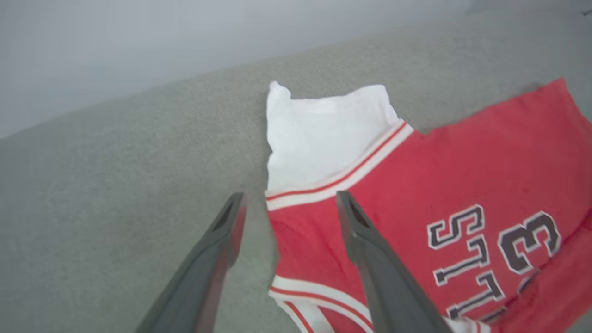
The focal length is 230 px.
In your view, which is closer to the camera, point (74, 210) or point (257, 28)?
point (74, 210)

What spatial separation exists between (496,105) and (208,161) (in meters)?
0.367

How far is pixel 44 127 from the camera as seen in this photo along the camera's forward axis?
0.838 feet

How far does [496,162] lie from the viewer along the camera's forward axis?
0.831ft

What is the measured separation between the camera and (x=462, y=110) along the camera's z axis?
28.1 centimetres

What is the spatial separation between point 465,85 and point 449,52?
6.8 centimetres

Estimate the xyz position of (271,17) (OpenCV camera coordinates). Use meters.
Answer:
(-0.039, -0.248, 0.384)

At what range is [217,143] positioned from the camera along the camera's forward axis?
25.1 centimetres

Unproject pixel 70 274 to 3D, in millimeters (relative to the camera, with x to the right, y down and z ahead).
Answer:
(-208, 105, 201)

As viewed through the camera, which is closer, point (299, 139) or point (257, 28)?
point (299, 139)

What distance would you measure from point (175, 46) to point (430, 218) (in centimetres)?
45.5

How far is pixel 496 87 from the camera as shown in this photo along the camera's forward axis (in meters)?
0.304

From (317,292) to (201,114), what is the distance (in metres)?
0.224

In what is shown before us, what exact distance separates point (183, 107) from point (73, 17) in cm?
22.7

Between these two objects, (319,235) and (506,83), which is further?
(506,83)

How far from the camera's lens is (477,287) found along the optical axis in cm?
21.1

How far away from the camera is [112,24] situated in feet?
1.056

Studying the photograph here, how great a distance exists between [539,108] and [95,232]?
55.5cm

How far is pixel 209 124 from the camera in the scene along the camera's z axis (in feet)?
0.851

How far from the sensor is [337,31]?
0.449 meters

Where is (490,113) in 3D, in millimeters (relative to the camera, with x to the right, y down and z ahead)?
(250, -62, 281)
